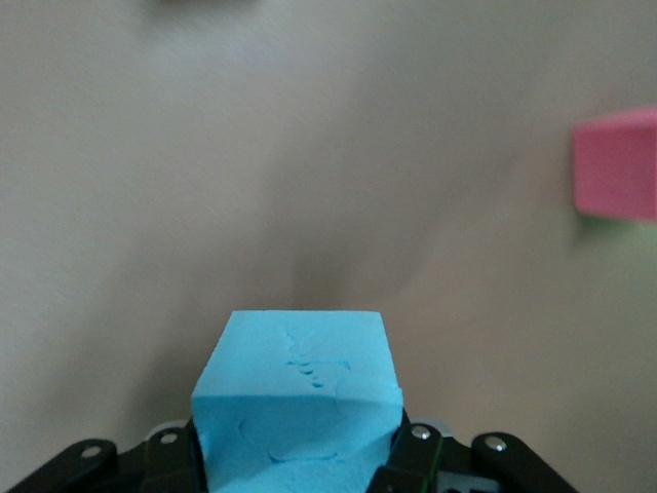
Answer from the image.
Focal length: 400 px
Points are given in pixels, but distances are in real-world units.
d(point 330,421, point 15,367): 20.4 cm
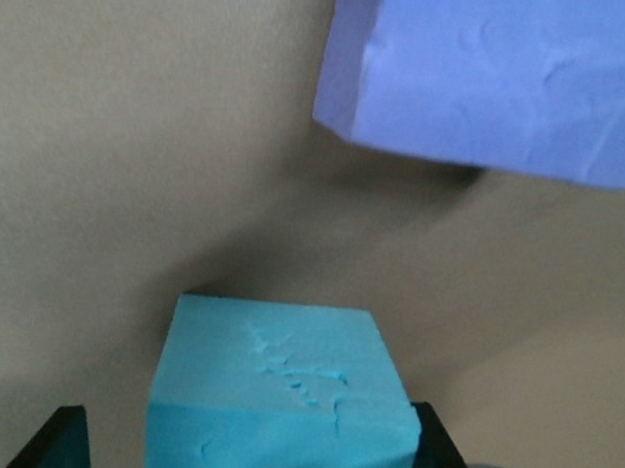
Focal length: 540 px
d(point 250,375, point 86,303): 6.8 cm
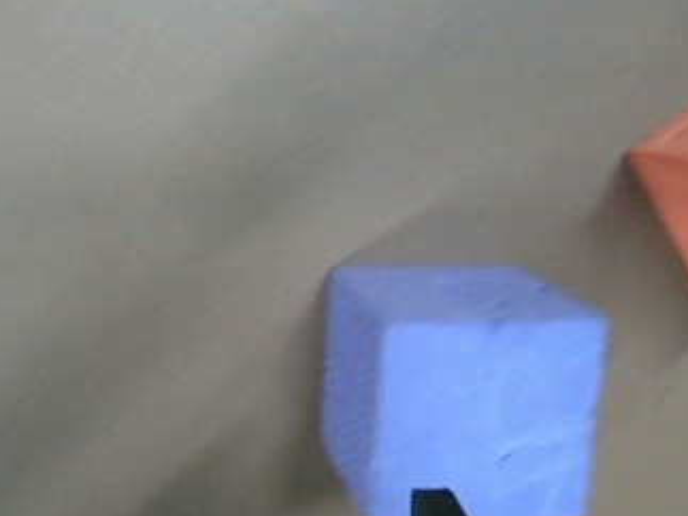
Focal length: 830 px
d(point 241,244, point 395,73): 7.1 cm
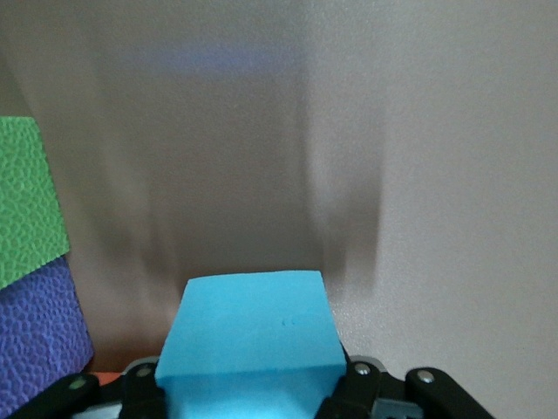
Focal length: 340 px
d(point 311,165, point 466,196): 7.1 cm
